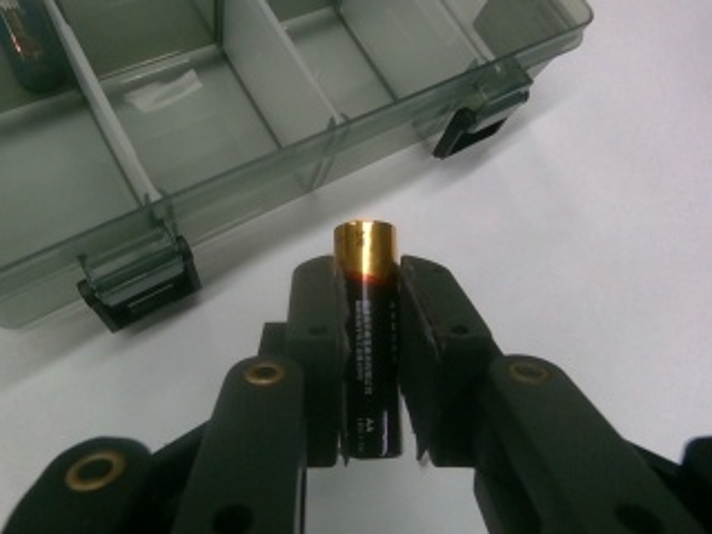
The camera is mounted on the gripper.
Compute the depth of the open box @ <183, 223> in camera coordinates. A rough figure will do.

115 millimeters

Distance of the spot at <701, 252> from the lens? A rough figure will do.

200 millimeters

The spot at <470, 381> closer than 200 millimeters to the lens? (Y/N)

Y

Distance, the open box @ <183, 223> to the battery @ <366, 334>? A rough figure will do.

54 millimeters

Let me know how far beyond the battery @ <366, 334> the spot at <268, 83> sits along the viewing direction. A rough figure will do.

50 millimeters

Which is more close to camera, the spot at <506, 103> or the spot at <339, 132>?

the spot at <339, 132>

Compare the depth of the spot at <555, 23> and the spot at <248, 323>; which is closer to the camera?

the spot at <248, 323>

